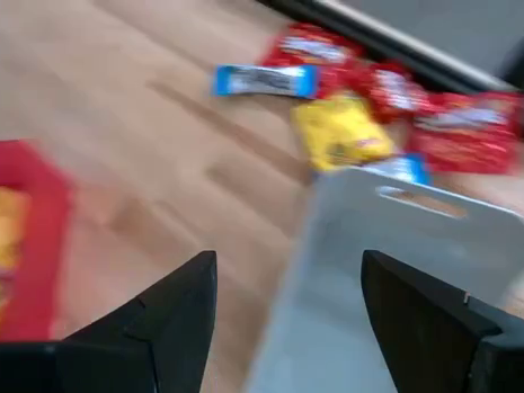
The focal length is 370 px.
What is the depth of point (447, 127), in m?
0.302
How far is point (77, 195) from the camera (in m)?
0.349
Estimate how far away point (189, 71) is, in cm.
37.3
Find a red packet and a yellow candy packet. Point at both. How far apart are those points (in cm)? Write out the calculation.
Red packet: at (307, 45), depth ≈ 35.1 cm
Yellow candy packet: at (347, 140), depth ≈ 31.3 cm
Offset across the image ≈ 10.2 cm
Depth offset = 35.1 - 31.3 = 3.8 cm
Total distance = √(offset across the image² + depth offset²) = √(10.2² + 3.8²) = 10.9 cm
